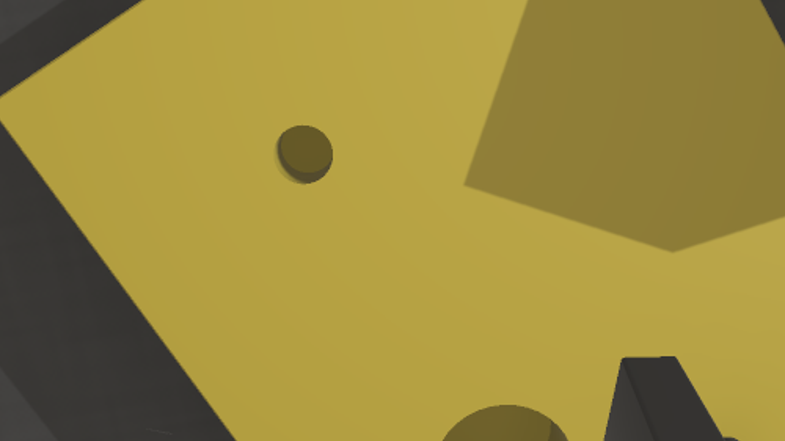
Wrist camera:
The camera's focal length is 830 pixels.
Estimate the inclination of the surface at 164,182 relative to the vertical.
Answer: 90 deg
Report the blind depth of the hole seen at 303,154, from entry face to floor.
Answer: 1.8 centimeters
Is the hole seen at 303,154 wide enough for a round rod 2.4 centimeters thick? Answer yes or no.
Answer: no
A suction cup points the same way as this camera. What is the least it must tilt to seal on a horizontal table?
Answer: 11 deg
